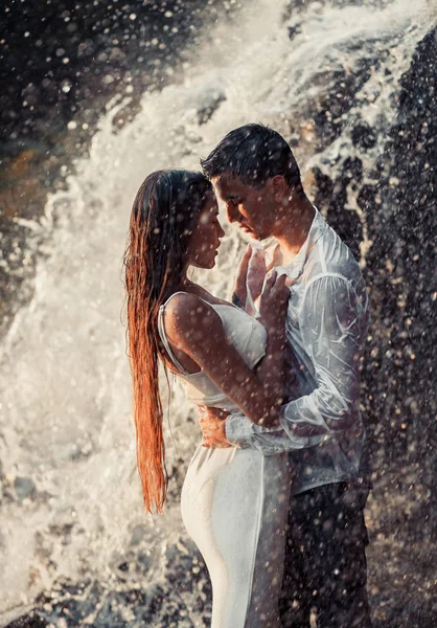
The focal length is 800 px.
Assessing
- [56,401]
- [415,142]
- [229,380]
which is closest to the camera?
[229,380]

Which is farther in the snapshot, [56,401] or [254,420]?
[56,401]

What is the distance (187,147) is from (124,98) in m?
3.36

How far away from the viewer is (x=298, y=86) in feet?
14.5

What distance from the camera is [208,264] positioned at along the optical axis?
7.99 ft

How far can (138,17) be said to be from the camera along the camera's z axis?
7.86 metres

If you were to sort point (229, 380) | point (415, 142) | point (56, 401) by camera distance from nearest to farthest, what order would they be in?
point (229, 380)
point (415, 142)
point (56, 401)

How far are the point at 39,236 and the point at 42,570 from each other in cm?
489

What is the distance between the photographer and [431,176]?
4367 mm

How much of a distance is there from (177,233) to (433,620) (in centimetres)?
299

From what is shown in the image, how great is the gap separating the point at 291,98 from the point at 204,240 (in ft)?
7.48

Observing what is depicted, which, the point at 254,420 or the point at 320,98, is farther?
the point at 320,98

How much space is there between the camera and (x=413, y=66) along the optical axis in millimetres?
4281

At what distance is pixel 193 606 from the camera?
14.5 feet

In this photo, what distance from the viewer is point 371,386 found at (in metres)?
4.42

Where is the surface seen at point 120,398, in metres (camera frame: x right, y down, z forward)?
(-0.59, 0.51, 4.84)

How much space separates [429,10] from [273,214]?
2.46 metres

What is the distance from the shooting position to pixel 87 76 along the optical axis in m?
7.88

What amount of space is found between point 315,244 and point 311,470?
71cm

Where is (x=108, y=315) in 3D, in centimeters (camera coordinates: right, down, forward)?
(-72, 1, 523)

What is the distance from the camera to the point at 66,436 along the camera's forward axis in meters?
5.21

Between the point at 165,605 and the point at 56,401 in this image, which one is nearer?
the point at 165,605

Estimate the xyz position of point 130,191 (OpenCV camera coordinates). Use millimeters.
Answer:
(-579, -805, 5230)
